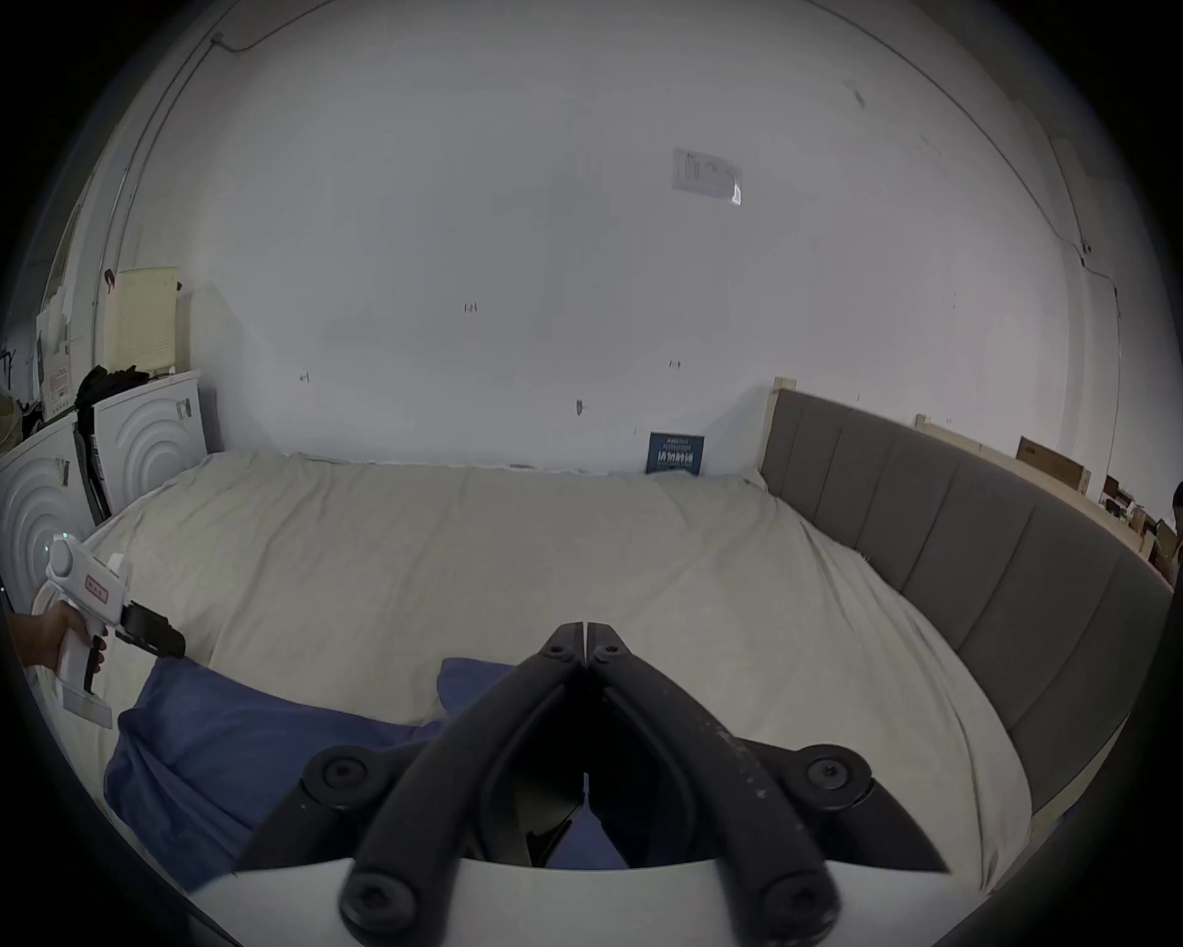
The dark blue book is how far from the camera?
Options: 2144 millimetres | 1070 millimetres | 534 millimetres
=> 1070 millimetres
